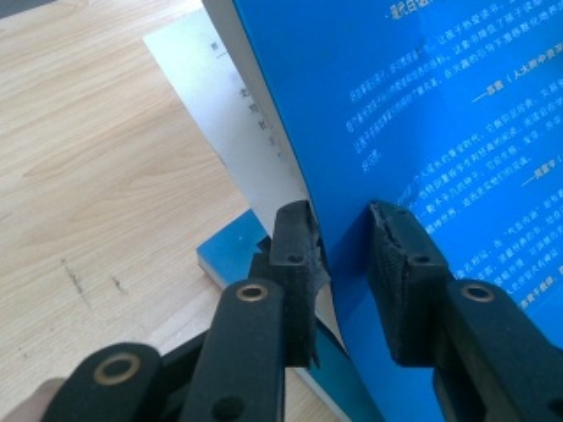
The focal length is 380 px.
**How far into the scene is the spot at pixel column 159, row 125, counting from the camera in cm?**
33.0 cm

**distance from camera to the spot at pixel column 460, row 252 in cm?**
14.3 cm

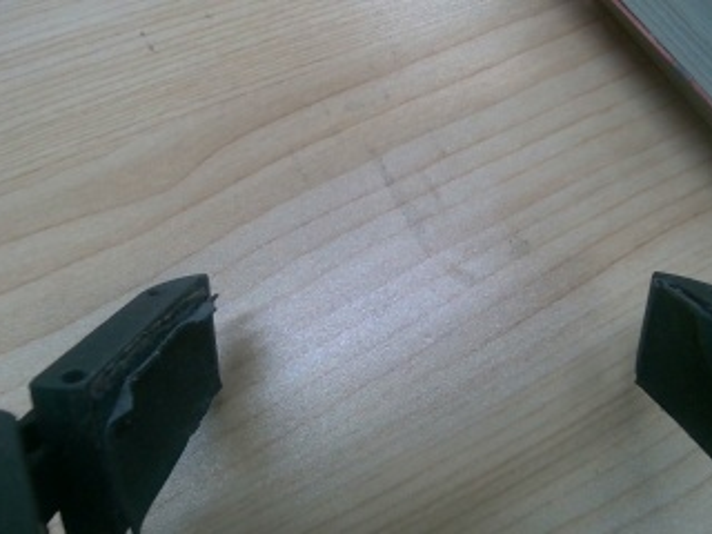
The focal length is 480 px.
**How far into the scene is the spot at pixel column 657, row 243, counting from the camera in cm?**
11.7 cm

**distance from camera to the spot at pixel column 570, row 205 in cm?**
12.0 cm

